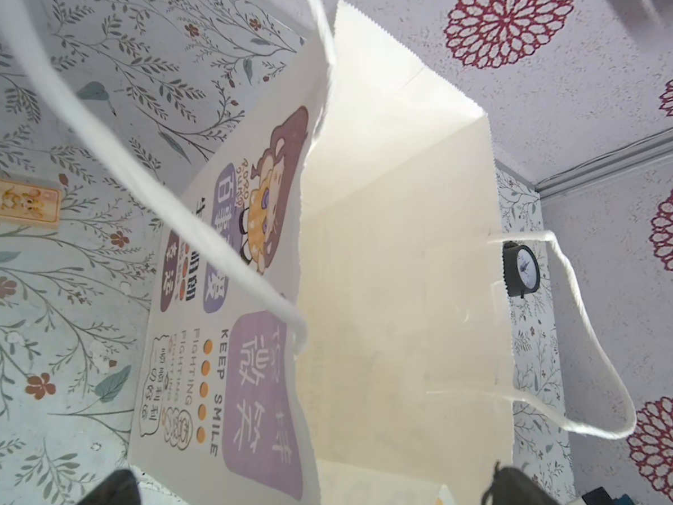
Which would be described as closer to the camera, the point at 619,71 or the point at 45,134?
the point at 45,134

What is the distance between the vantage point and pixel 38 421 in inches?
10.81

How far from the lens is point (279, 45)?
52.0 cm

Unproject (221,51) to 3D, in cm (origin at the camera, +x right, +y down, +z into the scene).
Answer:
(-13.9, -22.2, 46.0)

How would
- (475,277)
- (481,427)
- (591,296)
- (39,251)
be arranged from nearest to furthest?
(481,427) → (475,277) → (39,251) → (591,296)

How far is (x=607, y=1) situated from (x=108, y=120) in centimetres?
65.2

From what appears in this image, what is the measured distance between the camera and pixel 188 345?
226 mm

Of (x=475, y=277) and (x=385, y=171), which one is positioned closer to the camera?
(x=475, y=277)

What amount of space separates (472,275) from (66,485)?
0.329m

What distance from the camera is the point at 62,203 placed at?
32.1 cm

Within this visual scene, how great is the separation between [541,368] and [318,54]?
0.783 metres

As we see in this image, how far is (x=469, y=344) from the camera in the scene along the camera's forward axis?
20.8cm

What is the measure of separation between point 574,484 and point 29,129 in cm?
105.3

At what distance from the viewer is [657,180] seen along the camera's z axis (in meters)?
0.800

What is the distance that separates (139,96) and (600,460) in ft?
3.235

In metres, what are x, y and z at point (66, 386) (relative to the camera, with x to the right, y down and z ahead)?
(-0.217, 0.101, 0.290)

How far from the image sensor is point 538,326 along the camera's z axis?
781 mm

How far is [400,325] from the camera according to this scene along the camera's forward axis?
0.248 m

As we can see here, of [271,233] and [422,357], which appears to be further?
[422,357]

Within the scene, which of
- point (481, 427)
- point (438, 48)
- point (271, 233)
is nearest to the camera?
point (271, 233)

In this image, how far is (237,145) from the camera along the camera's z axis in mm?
204

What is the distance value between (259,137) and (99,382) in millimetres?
255

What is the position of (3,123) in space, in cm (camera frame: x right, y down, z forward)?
(-27.7, -10.0, 30.9)
